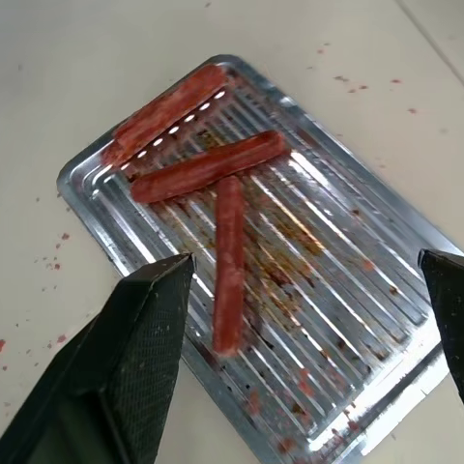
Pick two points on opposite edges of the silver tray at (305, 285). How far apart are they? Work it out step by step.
Actual span ~ 20.4 cm
Opposite edges: (180, 122), (404, 414)
Span in pixels = sqrt((404 - 180)**2 + (414 - 122)**2) = 368 px
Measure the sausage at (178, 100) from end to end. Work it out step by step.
Actual span ~ 9.1 cm
Opposite edges: (102, 158), (221, 68)
Span in pixels = sqrt((221 - 102)**2 + (158 - 68)**2) = 149 px
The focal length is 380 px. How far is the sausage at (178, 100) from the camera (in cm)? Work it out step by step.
Depth = focal length * actual span / span in pixels = 380 * 9.1 / 149 = 23.2 cm
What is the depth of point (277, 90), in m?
0.237
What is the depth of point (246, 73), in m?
0.241
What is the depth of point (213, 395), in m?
0.188
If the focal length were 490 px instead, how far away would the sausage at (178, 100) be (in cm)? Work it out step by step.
Depth = focal length * actual span / span in pixels = 490 * 9.1 / 149 = 29.9 cm
